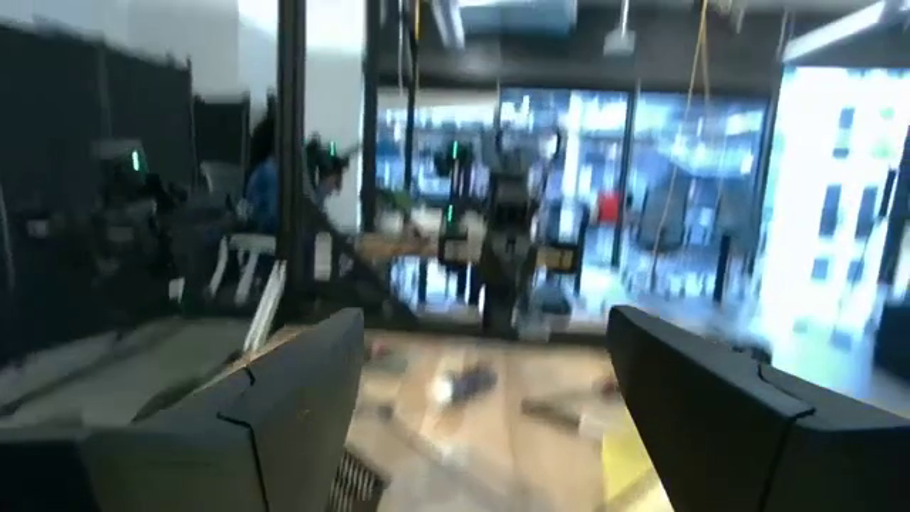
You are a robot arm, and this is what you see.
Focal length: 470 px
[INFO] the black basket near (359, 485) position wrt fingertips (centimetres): left: 8; down: 23; forward: 17
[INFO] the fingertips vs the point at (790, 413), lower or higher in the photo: higher
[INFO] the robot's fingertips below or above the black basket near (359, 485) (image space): above
